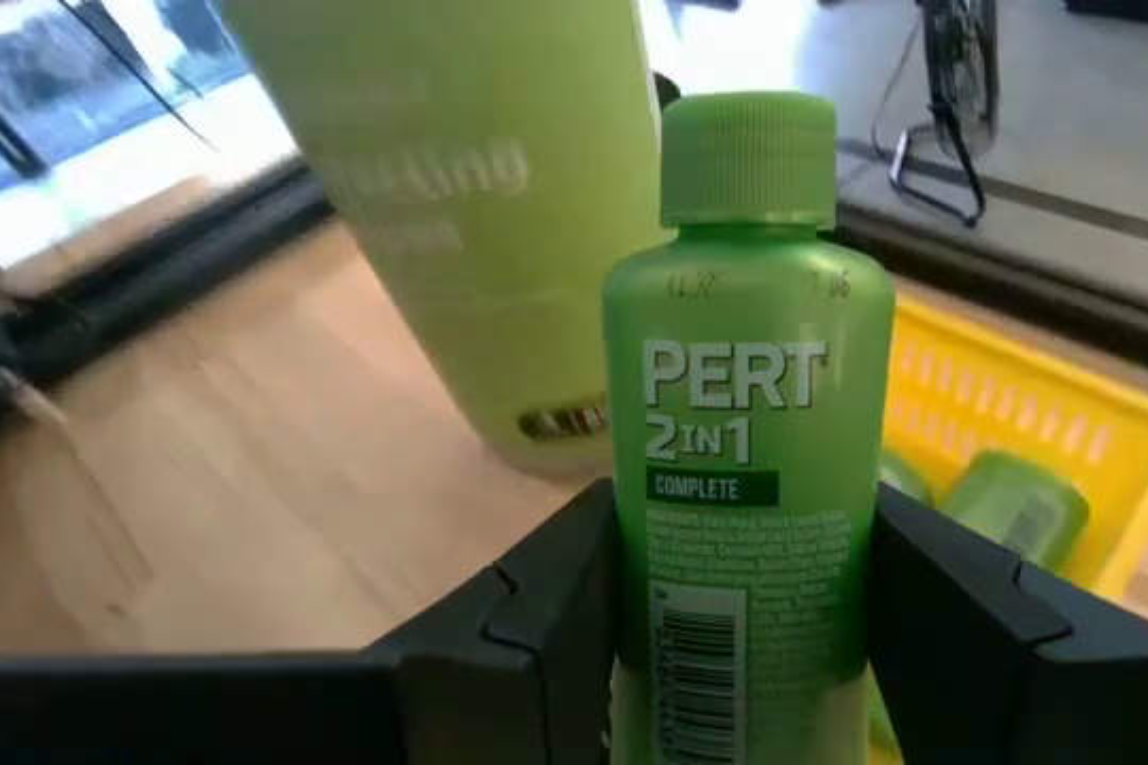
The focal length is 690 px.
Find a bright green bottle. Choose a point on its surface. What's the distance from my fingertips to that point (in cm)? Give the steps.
Where the fingertips would meet: at (743, 502), depth ~ 10.9 cm
Bright green bottle: at (751, 309), depth ~ 7.6 cm
Forward = object depth - fingertip depth = 7.6 - 10.9 = -3.3 cm
Right of the fingertips ~ -0.2 cm
Down from the fingertips ~ -2.7 cm
Straight-line distance = sqrt(forward**2 + right**2 + down**2) = sqrt((-3.3)**2 + (-0.2)**2 + (-2.7)**2) = 4.3 cm
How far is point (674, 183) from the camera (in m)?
0.081
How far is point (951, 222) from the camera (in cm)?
172.0
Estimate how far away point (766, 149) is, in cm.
7.7
